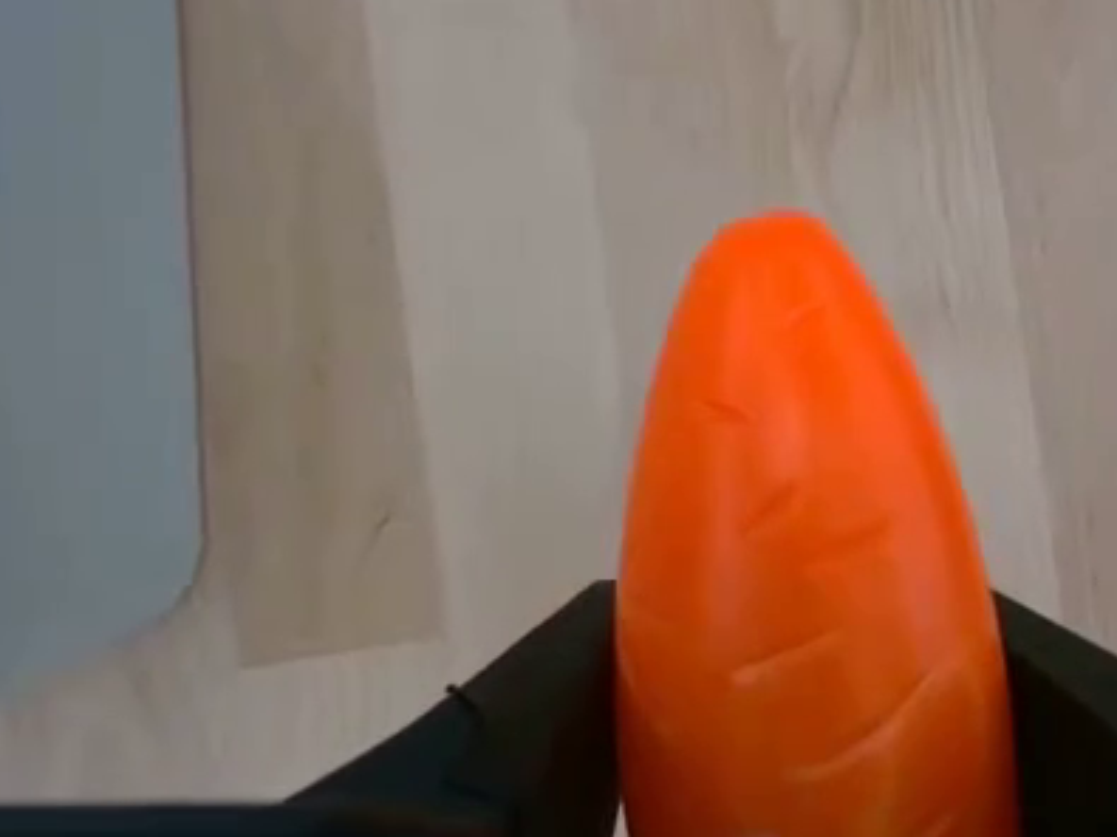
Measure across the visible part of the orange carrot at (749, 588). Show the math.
True size ≈ 3.6 cm
Edges: (617, 588), (988, 588)
Size in pixels = 988 - 617 = 371 px
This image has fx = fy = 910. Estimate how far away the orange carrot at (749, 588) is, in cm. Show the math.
Distance from the camera = focal length · true size / size in pixels = 910 · 3.6 / 371 = 8.8 cm
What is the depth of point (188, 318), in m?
0.209
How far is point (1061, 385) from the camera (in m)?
0.221
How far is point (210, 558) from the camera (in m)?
0.215
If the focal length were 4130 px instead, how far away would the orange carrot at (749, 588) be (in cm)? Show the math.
Distance from the camera = focal length · true size / size in pixels = 4130 · 3.6 / 371 = 40.1 cm
